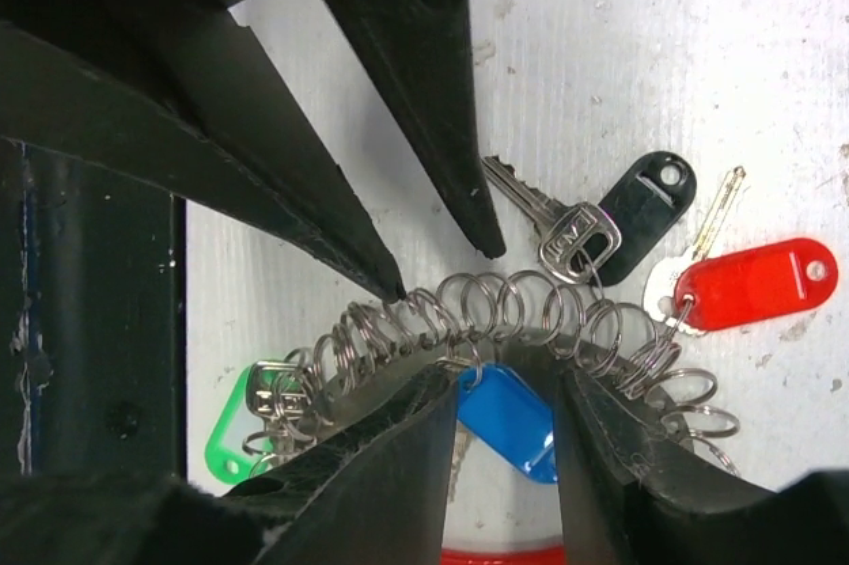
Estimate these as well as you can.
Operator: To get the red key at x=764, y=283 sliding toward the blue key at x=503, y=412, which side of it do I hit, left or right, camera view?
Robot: right
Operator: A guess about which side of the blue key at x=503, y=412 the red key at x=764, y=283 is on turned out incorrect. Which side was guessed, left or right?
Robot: left
